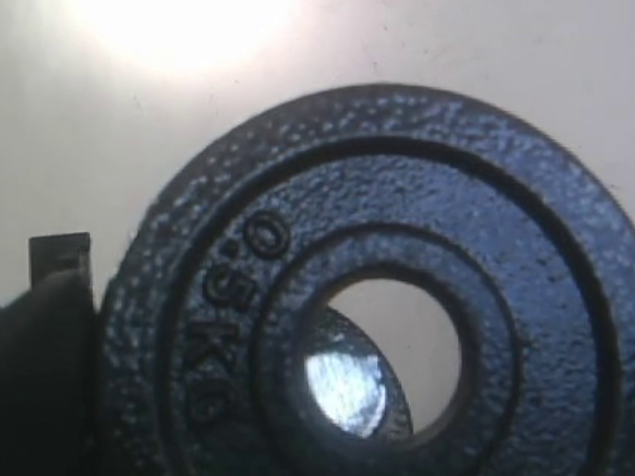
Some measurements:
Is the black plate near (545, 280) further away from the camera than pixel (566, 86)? No.
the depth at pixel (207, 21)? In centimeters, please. Roughly 44 cm.
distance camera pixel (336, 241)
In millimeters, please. Approximately 100 mm.
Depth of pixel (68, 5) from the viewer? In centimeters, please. It's about 63 cm away.
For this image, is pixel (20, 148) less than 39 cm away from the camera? No.
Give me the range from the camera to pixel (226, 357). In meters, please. Its depth is about 0.10 m.
